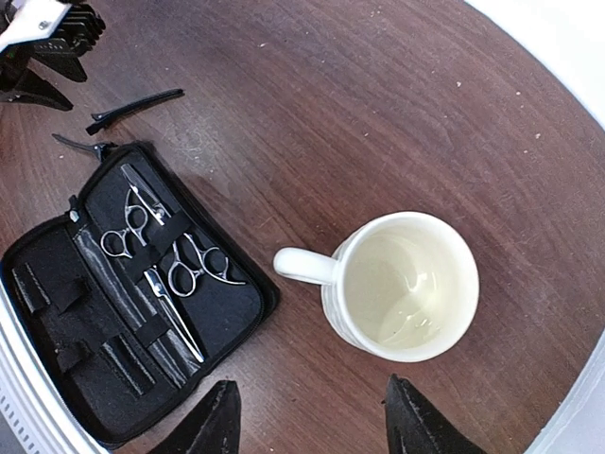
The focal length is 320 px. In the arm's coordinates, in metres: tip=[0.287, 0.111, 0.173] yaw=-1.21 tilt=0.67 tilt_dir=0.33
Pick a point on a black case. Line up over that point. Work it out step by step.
Black case: at (120, 368)
Spot straight below the gripper: (308, 343)
Gap right in the picture ≈ -0.158 m
Gap up in the picture ≈ -0.028 m
Picture right, in the arm's axes = (cos(yaw), sin(yaw)) = (cos(-1.21), sin(-1.21)) = (0.353, -0.936)
Picture up, in the arm's axes = (-sin(yaw), cos(yaw)) = (0.936, 0.353)
Move = gap right × picture right + gap up × picture up = -0.158 × (0.353, -0.936) + (-0.028) × (0.936, 0.353) = (-0.082, 0.138) m
Target = tip + move = (0.287, 0.111) + (-0.082, 0.138) = (0.205, 0.249) m
Length of the move = √((-0.082)² + 0.138²) = 0.161 m
Lined up before moving (within 0.02 m)? 0.161 ≥ 0.02, so no
